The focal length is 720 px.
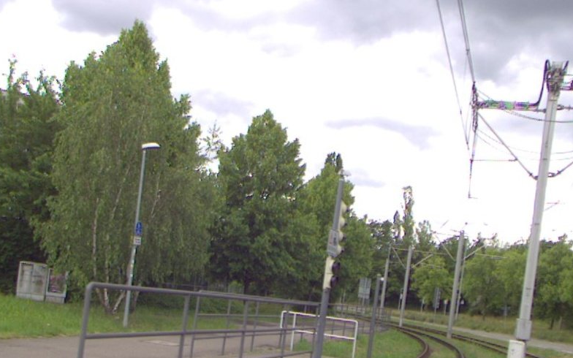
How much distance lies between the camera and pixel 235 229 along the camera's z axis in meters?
36.8

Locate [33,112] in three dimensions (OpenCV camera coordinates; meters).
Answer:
(-10.14, -2.54, 29.01)

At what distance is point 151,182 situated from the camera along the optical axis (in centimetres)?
2158

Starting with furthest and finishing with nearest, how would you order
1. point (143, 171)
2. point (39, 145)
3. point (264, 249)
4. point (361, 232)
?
point (361, 232) > point (264, 249) > point (39, 145) > point (143, 171)

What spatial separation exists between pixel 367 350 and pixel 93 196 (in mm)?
11411

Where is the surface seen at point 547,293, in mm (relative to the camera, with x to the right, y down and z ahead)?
(26938, 11527, 75618)

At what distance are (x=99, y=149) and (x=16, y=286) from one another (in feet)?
38.3

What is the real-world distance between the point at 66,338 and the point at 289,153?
25698mm

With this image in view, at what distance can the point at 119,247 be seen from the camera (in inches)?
793

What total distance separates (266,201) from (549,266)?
51329mm

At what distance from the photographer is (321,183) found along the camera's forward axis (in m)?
48.3

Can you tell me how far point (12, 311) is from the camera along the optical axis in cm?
1685

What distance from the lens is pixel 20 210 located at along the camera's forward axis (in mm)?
28144

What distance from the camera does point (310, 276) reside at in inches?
1552

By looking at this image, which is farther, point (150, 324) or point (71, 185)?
point (150, 324)

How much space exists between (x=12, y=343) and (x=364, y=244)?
1434 inches

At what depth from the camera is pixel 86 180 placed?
2093 cm

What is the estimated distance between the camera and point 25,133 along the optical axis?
2959 centimetres

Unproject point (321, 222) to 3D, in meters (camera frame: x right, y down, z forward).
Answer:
(2.26, 2.79, 47.58)

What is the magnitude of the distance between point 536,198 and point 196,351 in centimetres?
976

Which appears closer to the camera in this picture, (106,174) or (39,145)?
(106,174)

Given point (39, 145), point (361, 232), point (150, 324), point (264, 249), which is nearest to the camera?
point (150, 324)

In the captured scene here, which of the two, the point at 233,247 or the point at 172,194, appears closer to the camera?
the point at 172,194
